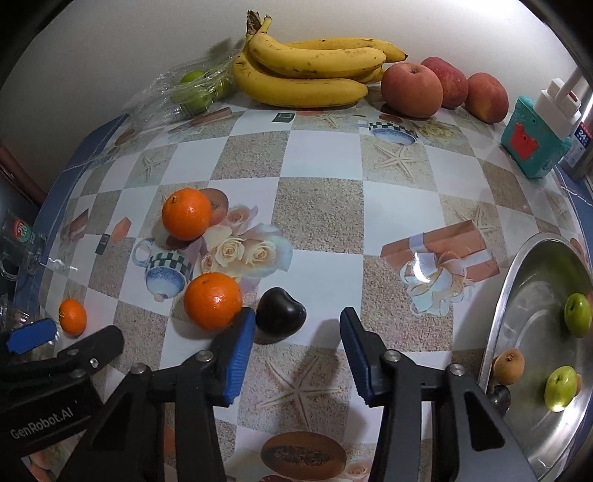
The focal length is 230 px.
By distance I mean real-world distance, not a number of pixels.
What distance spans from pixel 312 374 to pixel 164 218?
146 mm

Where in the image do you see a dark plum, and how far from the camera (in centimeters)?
(281,314), 11.8 centimeters

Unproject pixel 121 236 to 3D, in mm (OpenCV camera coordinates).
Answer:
(-178, -19, 182)

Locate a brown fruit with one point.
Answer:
(509,366)

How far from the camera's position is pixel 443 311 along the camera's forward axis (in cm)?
12.3

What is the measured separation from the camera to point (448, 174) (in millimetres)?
162

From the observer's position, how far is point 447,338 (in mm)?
116

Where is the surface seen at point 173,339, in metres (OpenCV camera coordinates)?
(-0.087, 0.060, 0.138)

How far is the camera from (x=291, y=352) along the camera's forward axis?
128 mm

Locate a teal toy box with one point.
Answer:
(534, 137)

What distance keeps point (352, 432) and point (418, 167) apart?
209mm

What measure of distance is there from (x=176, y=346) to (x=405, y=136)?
10.59 inches

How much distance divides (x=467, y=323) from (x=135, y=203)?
0.316 meters

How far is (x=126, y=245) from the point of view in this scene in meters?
0.176

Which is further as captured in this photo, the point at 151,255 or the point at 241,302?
the point at 151,255

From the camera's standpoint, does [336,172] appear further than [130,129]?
No

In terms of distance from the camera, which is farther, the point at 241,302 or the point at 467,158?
the point at 467,158

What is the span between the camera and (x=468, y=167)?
0.163 meters

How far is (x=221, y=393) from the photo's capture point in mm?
61

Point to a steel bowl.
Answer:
(526, 282)

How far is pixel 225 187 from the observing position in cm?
18.2
